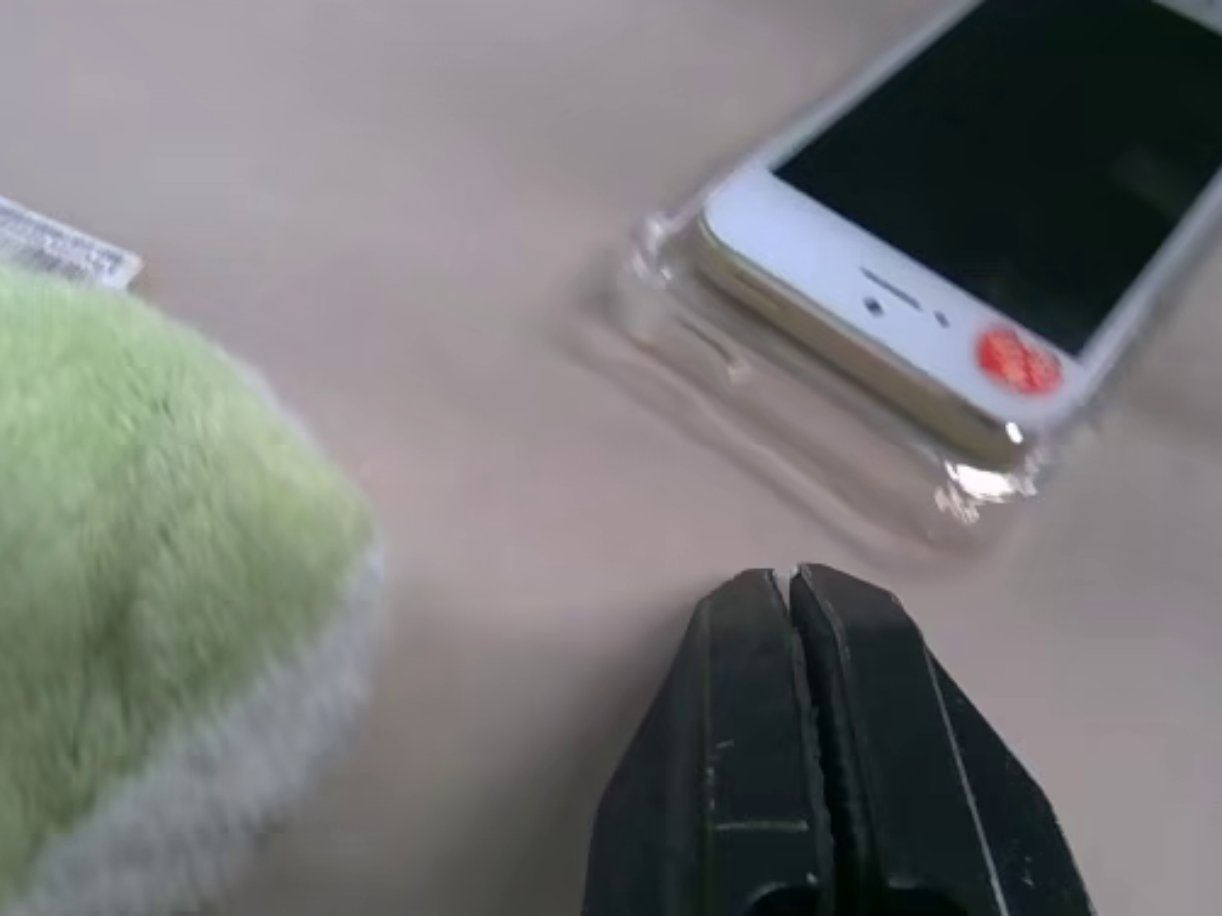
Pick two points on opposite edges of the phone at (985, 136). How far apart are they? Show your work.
True size ≈ 5.5 cm
Edge pixels: (879, 61), (1174, 271)
Size in pixels = √((1174 − 879)² + (271 − 61)²) = 362 px
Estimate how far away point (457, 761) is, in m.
0.09
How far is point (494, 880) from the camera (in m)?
0.08
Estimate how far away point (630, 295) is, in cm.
12.4
